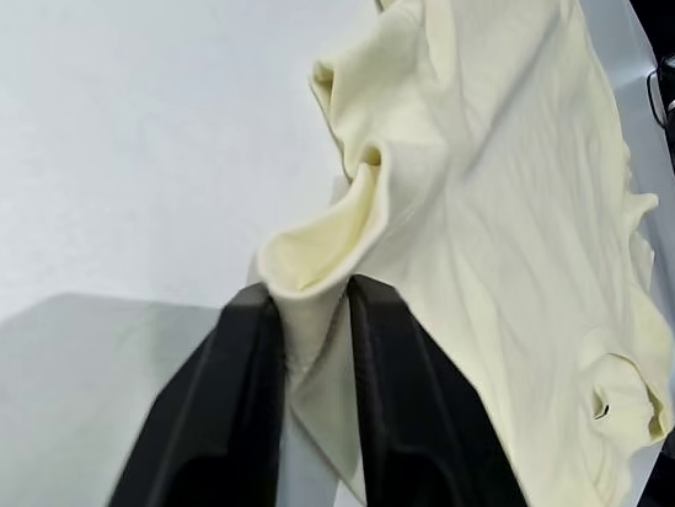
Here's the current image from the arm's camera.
1. Give me the range from the camera to the spot at <23, 310>. Tell me briefly.
It's roughly 7.2 cm from the lens.
2. Give me the range from the camera to the spot at <588, 283>. Tell me briefly.
It's roughly 25.7 cm from the lens.
3. Give me the range from the camera to the spot at <595, 286>. Tell me briefly.
It's roughly 26.3 cm from the lens.
4. Give me the range from the camera to the spot at <642, 430>. Tell me briefly.
It's roughly 23.8 cm from the lens.
5. Give me the range from the camera to the spot at <114, 103>. Tell me briefly.
It's roughly 8.9 cm from the lens.
6. Give me the range from the camera to the spot at <169, 87>. Tell me briefly.
It's roughly 9.8 cm from the lens.
7. What's the depth to the spot at <612, 355>? Tell me briefly.
Maybe 24.9 cm.
8. Please give distance of the spot at <588, 283> from the spot at <114, 103>. Tell me briefly.
Approximately 28.8 cm.
